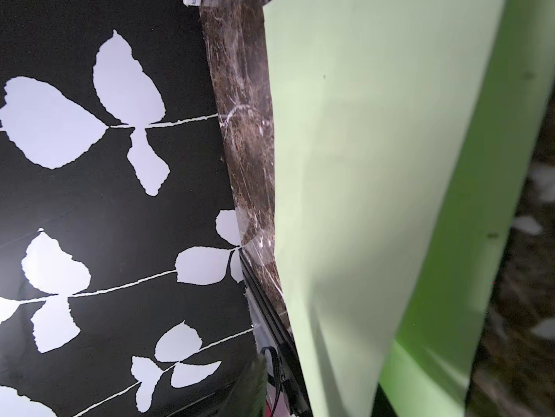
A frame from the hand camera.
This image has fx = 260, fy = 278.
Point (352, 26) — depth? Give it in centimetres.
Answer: Maybe 8.0 cm.
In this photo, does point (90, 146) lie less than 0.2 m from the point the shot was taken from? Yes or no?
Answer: No.
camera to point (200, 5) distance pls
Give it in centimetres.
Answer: Estimated at 30.7 cm.
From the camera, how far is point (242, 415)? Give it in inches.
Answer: That's 2.5 in.
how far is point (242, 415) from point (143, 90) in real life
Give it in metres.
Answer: I get 0.403 m.
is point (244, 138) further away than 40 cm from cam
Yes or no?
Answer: No.
